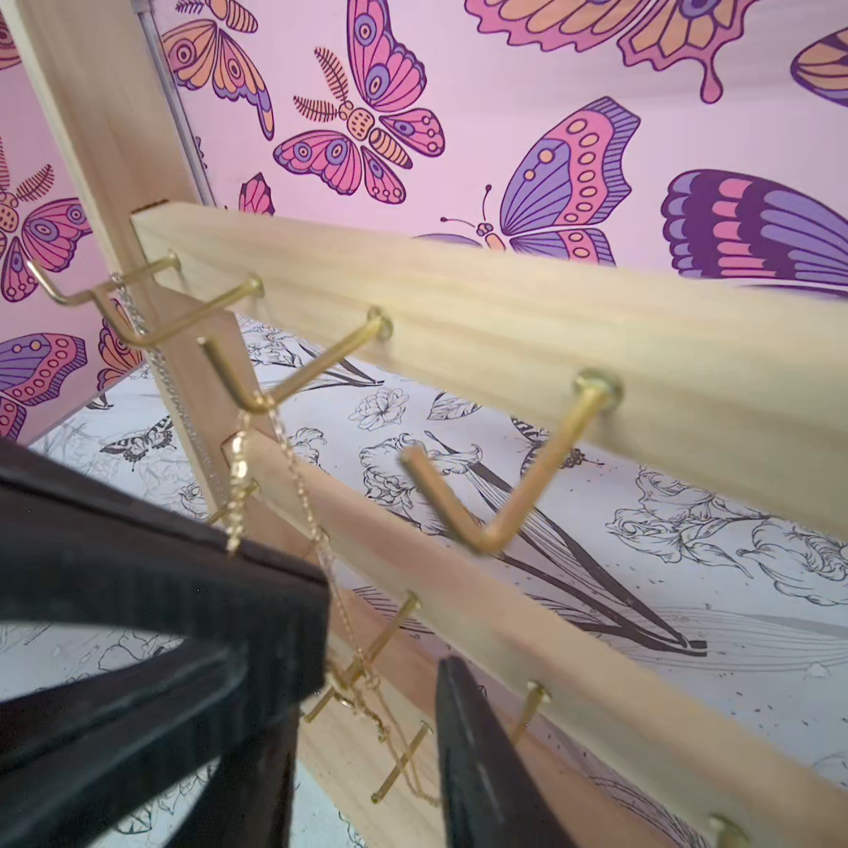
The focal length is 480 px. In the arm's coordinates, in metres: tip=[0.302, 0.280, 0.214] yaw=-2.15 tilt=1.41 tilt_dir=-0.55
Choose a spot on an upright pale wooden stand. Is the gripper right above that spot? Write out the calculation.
Upright pale wooden stand: at (580, 351)
Going straight down, the gripper lands: below the image
Error right in the image: about 0.042 m
Error up in the image: about 0.016 m
Image right, in the arm's axes = (cos(yaw), sin(yaw)) = (cos(-2.15), sin(-2.15)) = (-0.547, -0.837)
Image up, in the arm's axes = (-sin(yaw), cos(yaw)) = (0.837, -0.547)
Move = error right * image right + error up * image up = 0.042 * (-0.547, -0.837) + 0.016 * (0.837, -0.547) = (-0.010, -0.044) m
Target = tip + move = (0.302, 0.280) + (-0.010, -0.044) = (0.292, 0.236) m
Distance to move = sqrt((-0.010)^2 + (-0.044)^2) = 0.045 m
Lined up (within 0.02 m)? 0.045 >= 0.02, so no
